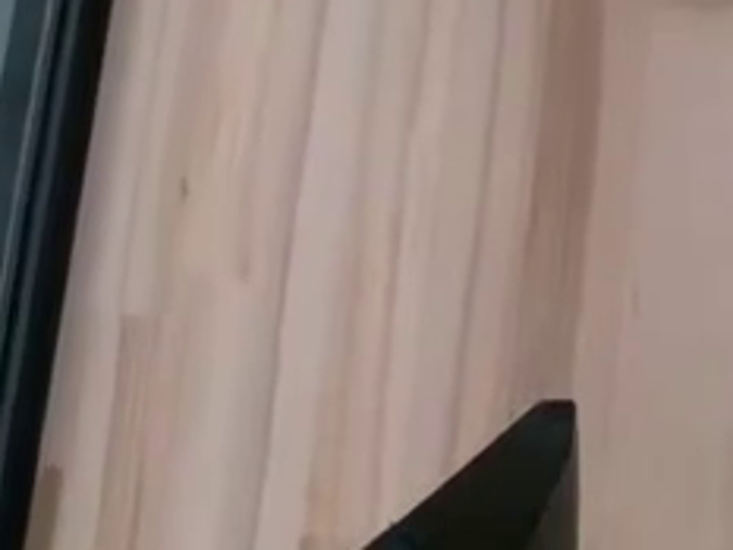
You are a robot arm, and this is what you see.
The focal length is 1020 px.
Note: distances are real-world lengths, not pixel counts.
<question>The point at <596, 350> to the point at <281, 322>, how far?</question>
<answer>Roughly 15.1 centimeters in a straight line.</answer>
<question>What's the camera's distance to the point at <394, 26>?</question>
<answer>About 47.8 centimeters from the camera.</answer>
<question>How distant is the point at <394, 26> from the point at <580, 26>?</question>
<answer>About 9.1 centimeters apart.</answer>
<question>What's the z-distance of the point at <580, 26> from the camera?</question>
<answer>About 43.1 centimeters.</answer>
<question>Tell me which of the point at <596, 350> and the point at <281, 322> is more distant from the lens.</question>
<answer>That's the point at <281, 322>.</answer>
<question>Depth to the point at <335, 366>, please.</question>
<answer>It's 46.6 centimeters away.</answer>
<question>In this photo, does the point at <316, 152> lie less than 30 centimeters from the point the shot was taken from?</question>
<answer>no</answer>
